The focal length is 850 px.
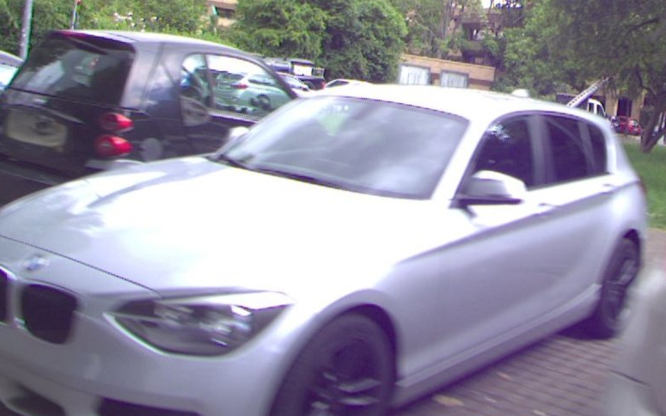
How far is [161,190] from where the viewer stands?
3799 millimetres

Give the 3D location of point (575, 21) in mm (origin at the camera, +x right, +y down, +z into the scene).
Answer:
(6810, -5018, 22872)

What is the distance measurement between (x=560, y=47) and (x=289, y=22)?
2477 centimetres

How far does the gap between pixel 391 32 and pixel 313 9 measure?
4821mm

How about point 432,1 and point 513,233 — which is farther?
point 432,1

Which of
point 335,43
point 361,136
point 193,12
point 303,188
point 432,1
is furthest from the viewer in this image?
point 432,1

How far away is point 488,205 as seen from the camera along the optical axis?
3651 mm

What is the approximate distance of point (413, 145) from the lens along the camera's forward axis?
16.9 feet

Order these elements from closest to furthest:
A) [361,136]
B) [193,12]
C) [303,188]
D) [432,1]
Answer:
1. [303,188]
2. [361,136]
3. [193,12]
4. [432,1]

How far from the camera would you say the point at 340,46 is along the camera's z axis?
49.3 meters

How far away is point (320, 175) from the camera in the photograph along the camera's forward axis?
14.2 feet

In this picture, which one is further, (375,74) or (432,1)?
(432,1)

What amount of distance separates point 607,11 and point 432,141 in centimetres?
1781

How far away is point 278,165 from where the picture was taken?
434cm

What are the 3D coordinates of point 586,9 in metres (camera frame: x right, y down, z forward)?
(6.89, -5.18, 21.98)

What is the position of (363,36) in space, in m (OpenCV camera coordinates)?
(1.84, -9.58, 49.01)

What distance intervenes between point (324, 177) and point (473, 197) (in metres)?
0.77

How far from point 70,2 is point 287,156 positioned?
121 ft

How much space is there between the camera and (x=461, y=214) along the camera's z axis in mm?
3740

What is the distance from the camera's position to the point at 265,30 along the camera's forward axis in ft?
151

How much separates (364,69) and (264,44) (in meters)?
5.85

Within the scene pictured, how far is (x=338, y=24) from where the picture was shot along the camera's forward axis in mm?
47287

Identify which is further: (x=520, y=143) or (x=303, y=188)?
(x=520, y=143)
